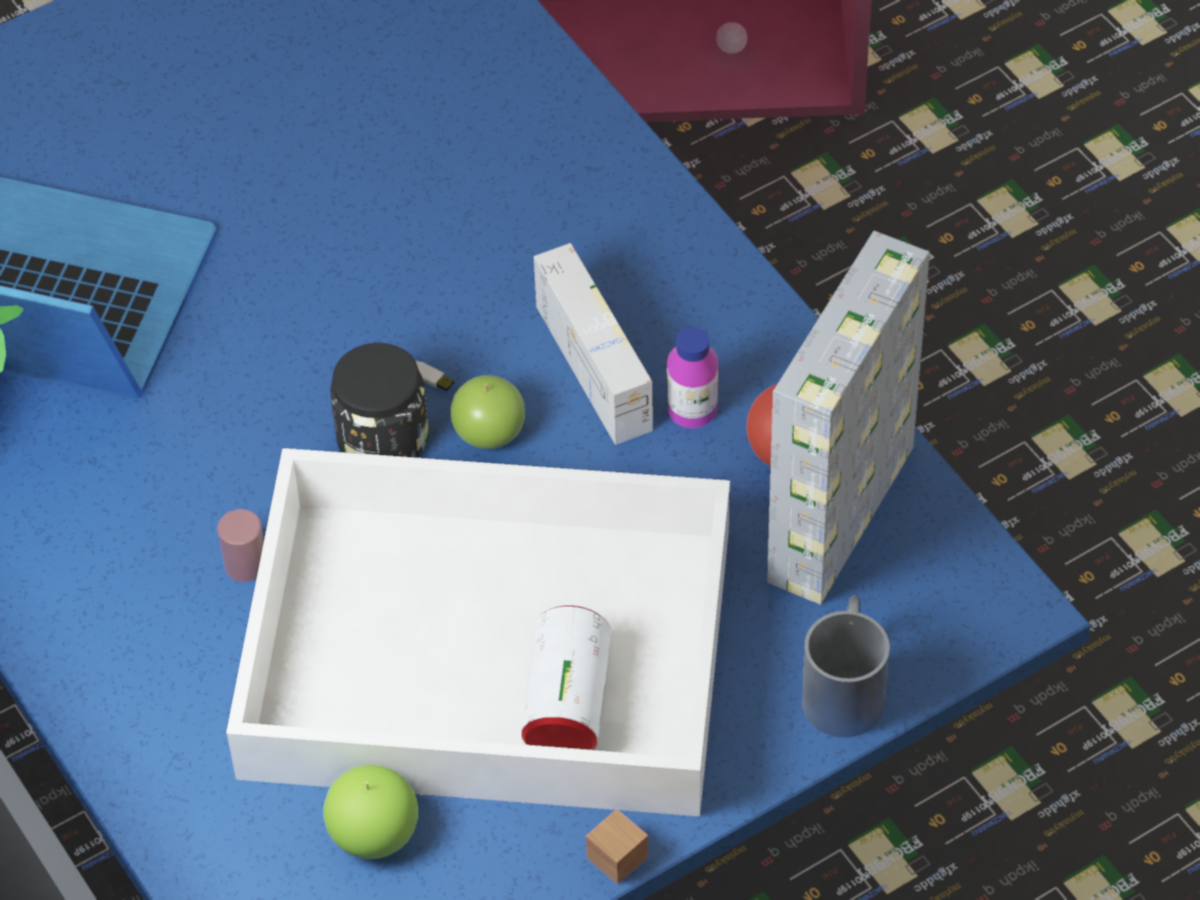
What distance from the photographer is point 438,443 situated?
10.653ft

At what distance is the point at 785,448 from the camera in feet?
9.762

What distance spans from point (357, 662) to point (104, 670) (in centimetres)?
22.3

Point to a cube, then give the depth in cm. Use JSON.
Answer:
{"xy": [617, 846], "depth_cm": 294.6}

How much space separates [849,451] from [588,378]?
0.330 meters

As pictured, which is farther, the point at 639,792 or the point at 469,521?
the point at 469,521

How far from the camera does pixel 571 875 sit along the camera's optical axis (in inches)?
117.02

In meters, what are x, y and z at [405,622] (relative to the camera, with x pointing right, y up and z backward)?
(-0.172, -0.153, -3.126)

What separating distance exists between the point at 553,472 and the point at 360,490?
18.0 cm

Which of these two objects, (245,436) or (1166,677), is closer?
(245,436)

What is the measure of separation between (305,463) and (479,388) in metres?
0.177

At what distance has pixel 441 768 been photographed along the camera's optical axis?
298.5cm

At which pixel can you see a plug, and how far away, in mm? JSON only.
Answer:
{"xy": [434, 376], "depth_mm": 3284}

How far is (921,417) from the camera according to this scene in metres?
4.192

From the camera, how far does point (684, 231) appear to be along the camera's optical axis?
3393 millimetres

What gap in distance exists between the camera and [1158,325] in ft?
14.002

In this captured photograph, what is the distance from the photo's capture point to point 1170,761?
12.796ft

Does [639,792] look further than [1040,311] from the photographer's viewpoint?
No

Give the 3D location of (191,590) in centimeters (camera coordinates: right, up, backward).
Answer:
(-36.5, -12.6, -315.5)
